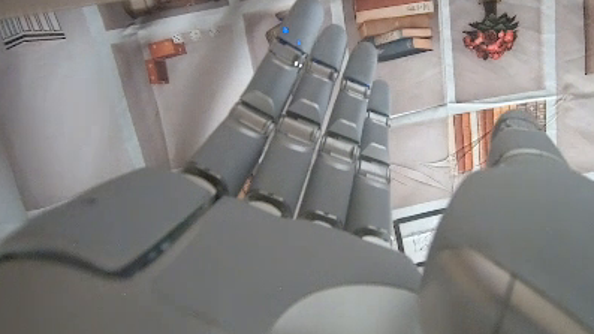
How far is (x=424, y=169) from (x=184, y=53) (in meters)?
0.416

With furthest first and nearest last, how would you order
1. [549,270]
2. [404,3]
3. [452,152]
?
1. [452,152]
2. [404,3]
3. [549,270]

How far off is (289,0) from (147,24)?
203 mm

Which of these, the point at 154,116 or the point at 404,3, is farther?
the point at 154,116

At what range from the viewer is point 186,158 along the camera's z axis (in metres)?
0.561

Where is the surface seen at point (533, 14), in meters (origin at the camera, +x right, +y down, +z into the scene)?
(0.393, -0.235, 0.477)

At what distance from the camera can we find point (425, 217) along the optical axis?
572 mm

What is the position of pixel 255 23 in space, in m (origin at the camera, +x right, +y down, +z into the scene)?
(-0.058, -0.197, 0.501)

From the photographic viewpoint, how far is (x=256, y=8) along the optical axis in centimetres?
49.5

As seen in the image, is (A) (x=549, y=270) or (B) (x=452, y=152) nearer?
(A) (x=549, y=270)

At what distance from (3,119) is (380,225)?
59.9 centimetres

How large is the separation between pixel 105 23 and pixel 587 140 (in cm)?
80.5

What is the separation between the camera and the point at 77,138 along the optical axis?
55.5 centimetres

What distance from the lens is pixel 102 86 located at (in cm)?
53.8

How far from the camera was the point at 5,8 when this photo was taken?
444 mm

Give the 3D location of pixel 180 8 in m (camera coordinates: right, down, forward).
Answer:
(-0.161, -0.211, 0.504)

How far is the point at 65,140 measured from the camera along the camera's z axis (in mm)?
553

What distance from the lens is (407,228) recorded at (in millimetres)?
579

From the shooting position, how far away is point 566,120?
0.515 m

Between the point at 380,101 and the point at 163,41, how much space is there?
17.97 inches

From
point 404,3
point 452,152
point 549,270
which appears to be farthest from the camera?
point 452,152

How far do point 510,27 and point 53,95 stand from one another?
0.696 meters
